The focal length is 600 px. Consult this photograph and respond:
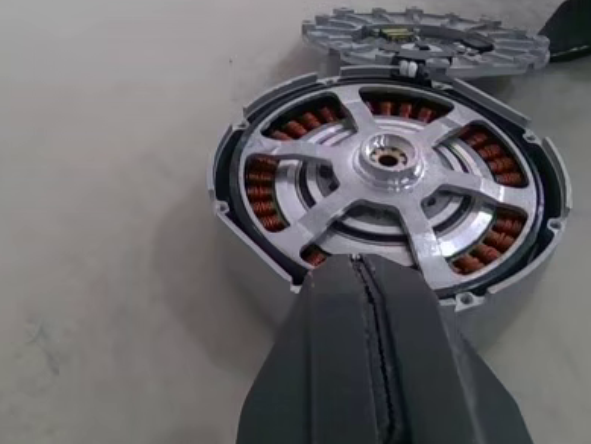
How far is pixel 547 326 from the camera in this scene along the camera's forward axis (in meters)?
0.163

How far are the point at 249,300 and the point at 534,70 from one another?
15.8cm

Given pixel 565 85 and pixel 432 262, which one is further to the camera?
pixel 565 85

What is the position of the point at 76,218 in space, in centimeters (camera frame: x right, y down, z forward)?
(-6.9, -0.1, 19.1)

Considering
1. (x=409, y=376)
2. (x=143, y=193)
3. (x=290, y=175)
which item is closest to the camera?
(x=409, y=376)

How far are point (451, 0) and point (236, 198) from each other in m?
0.185

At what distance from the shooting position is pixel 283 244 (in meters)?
0.149

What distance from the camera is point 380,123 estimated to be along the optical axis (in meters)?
0.181

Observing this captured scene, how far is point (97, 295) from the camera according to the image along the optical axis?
17.1 cm

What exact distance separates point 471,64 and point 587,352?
0.107 meters

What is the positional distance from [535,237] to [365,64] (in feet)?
0.297

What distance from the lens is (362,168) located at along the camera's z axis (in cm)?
16.5

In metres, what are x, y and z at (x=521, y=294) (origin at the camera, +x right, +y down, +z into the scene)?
(0.060, 0.019, 0.158)

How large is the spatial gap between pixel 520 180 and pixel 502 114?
0.084ft

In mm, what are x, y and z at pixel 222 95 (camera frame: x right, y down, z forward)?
(-28, -50, 235)

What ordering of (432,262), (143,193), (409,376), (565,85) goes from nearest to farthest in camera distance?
(409,376), (432,262), (143,193), (565,85)

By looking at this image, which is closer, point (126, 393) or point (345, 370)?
point (345, 370)

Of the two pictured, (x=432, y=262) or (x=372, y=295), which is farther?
(x=432, y=262)

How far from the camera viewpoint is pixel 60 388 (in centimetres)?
15.2

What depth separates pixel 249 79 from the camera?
0.240m

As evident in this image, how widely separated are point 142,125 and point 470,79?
0.416ft

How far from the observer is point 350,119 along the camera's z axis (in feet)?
0.606

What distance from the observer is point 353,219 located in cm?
15.9
